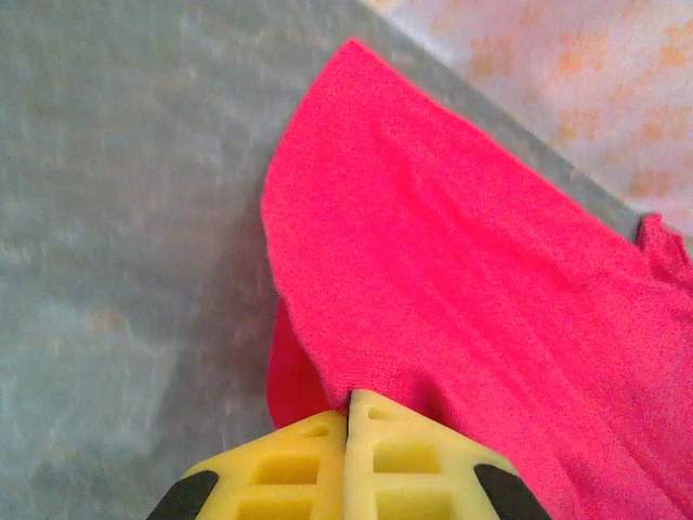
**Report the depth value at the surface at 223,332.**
10 inches

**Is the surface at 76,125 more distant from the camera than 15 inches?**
no

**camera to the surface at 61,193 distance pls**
9 inches

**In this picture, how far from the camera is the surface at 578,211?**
19 inches

